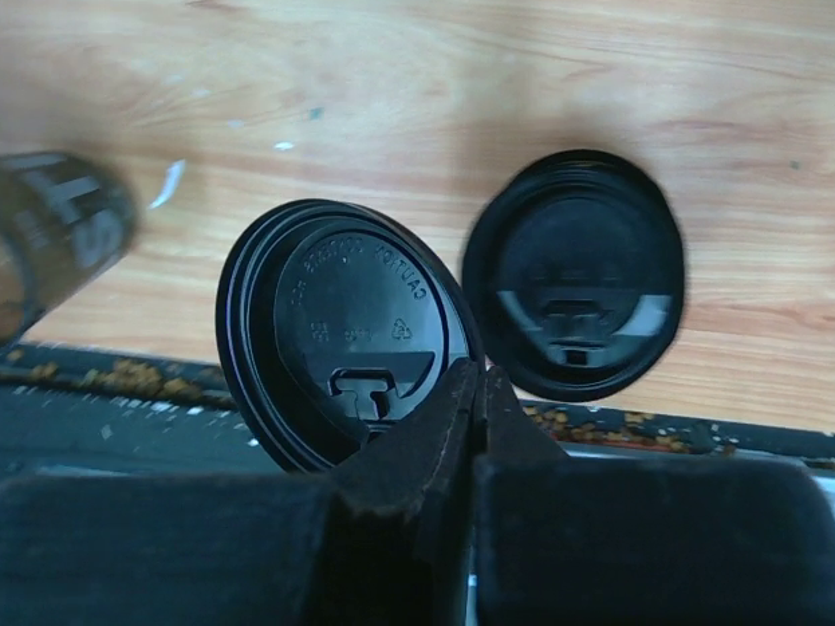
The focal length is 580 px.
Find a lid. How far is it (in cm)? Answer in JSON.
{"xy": [575, 247], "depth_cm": 23.2}
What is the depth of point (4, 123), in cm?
30.1
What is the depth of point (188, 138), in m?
0.30
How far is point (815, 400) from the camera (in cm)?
32.9
